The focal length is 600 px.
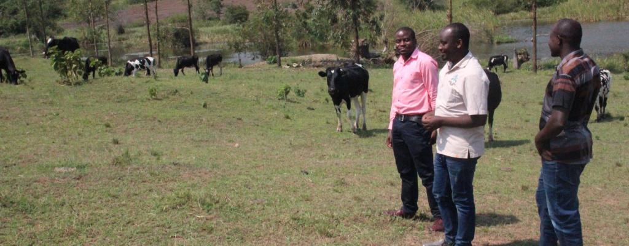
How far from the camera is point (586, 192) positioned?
8.49 metres

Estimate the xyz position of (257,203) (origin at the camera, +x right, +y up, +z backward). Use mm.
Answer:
(-648, -912, -6770)

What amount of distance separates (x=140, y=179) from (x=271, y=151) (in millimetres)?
3376

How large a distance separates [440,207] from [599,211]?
10.3 ft

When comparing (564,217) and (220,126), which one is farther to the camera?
(220,126)

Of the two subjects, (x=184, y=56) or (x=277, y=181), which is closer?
(x=277, y=181)

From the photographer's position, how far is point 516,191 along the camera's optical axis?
823 cm

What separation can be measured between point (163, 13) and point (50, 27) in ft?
80.9

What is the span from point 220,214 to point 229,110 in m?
8.71

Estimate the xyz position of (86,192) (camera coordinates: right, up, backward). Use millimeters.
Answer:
(-2623, -796, -6910)

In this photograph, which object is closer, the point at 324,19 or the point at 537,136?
the point at 537,136

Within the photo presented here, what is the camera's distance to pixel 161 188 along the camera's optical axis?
722 centimetres

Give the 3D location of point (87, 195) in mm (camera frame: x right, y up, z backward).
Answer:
(-2565, -823, -6777)

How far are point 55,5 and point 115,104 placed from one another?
207 ft

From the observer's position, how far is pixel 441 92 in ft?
16.4

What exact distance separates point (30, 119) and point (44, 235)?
24.9 feet

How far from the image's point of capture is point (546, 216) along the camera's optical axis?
16.1 ft

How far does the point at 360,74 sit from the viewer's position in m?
13.5

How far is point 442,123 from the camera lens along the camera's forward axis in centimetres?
489

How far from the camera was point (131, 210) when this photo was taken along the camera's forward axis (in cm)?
637

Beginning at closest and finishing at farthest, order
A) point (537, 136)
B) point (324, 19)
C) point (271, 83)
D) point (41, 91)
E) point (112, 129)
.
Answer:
point (537, 136)
point (112, 129)
point (41, 91)
point (271, 83)
point (324, 19)

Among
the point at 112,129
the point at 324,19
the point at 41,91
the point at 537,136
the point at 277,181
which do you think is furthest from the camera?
the point at 324,19

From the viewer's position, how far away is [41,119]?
40.9ft
